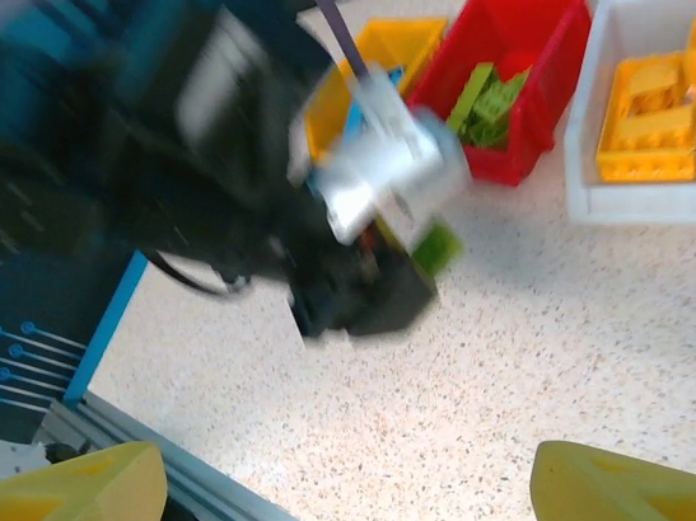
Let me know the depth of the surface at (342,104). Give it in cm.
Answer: Roughly 59.2 centimetres.
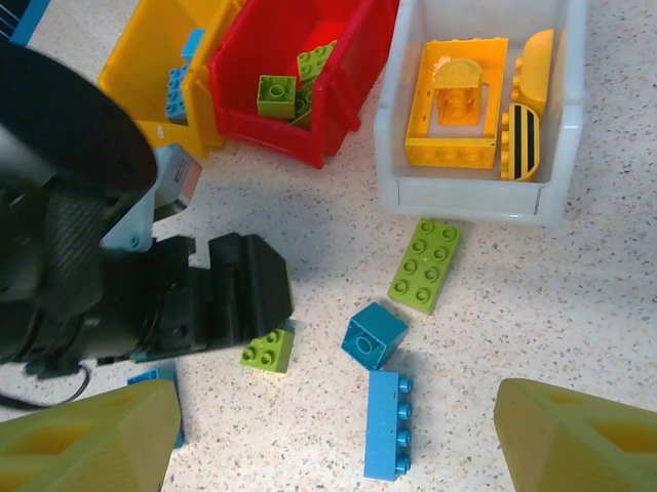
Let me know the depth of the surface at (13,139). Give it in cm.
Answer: Roughly 9.8 centimetres.
